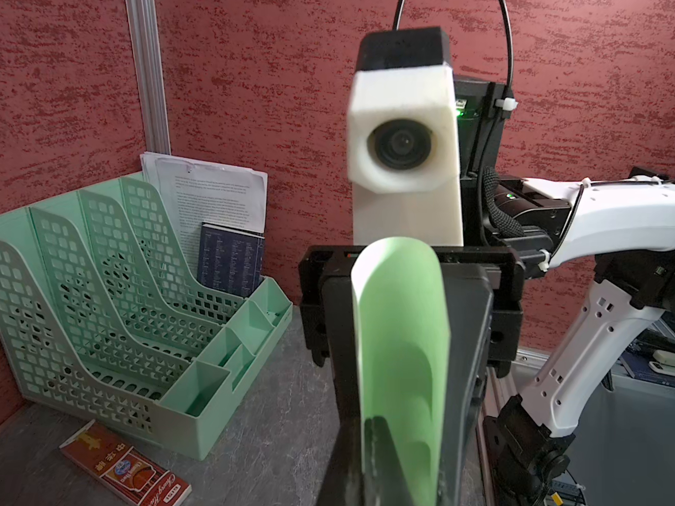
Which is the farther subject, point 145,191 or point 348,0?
point 145,191

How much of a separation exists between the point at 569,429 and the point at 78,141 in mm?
843

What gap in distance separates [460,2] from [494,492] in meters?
0.725

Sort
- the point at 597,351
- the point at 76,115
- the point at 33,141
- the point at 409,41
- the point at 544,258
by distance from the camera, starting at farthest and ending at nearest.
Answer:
1. the point at 76,115
2. the point at 33,141
3. the point at 597,351
4. the point at 544,258
5. the point at 409,41

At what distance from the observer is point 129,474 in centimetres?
49.7

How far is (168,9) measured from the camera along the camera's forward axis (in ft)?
2.140

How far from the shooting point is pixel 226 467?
530mm

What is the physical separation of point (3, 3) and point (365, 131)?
0.622 m

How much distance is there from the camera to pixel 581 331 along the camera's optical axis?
409 millimetres

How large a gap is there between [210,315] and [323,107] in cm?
46.0

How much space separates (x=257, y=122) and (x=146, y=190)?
9.43 inches

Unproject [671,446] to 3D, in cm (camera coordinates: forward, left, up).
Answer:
(60.0, -61.4, -33.1)

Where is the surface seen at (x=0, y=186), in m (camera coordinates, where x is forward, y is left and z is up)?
(0.506, 0.457, 0.087)

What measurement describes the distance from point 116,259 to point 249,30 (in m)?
0.457

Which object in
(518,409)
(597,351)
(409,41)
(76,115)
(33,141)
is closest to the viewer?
(409,41)

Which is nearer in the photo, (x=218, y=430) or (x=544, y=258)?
(x=544, y=258)

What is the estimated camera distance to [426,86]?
95mm

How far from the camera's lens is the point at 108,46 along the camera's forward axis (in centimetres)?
61.4

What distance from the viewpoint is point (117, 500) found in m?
0.486

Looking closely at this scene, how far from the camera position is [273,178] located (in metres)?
0.751

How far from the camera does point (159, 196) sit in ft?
2.163

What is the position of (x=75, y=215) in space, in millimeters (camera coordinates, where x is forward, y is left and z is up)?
(609, 432, 61)

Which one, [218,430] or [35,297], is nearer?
[35,297]
